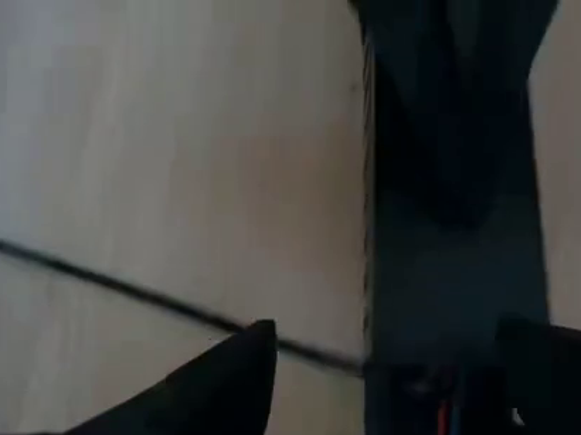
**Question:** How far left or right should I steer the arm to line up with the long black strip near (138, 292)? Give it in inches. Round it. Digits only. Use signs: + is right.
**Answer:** -4

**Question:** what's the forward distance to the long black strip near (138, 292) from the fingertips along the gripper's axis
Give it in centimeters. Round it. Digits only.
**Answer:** 7

